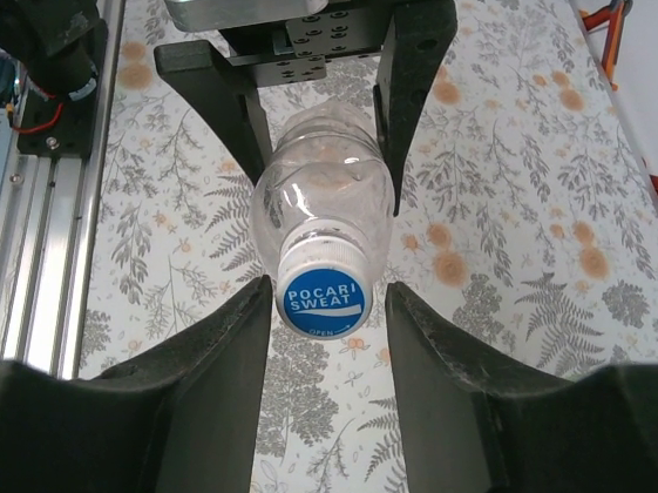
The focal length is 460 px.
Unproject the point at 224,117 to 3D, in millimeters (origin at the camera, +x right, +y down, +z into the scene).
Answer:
(-45, -55, 196)

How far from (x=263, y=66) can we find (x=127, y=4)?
503mm

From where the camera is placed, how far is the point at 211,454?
0.248 feet

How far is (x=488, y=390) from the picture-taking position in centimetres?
6.5

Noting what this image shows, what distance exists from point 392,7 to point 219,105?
0.254ft

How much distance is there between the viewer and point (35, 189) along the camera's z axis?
474 mm

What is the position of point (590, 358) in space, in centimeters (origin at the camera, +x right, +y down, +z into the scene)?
(29.4, 12.6, 51.6)

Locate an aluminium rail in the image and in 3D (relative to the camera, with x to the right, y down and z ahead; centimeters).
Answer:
(27, 244), at (-29.5, -0.2, 45.1)

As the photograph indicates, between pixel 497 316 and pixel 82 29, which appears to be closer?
pixel 82 29

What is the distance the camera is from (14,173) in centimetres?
47.5

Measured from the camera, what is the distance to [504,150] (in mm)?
612

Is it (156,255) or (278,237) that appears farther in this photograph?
(156,255)

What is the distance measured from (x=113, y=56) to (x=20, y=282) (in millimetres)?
292

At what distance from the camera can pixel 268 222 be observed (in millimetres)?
178

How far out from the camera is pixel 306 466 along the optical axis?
1.382 ft

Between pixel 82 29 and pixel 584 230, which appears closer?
pixel 82 29

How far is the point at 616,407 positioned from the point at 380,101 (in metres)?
0.215

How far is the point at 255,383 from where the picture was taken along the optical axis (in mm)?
118
